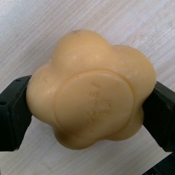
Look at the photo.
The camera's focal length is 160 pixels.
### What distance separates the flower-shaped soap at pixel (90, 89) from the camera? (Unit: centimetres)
7.2

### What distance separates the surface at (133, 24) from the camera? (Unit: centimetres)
12.1

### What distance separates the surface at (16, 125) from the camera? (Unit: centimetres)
7.1

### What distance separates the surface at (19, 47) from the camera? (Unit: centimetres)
11.3

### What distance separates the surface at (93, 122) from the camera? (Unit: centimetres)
7.8

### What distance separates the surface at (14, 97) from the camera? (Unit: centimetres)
7.2

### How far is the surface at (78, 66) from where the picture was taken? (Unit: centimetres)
6.9

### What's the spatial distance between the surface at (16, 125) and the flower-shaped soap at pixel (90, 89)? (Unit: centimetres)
3.8

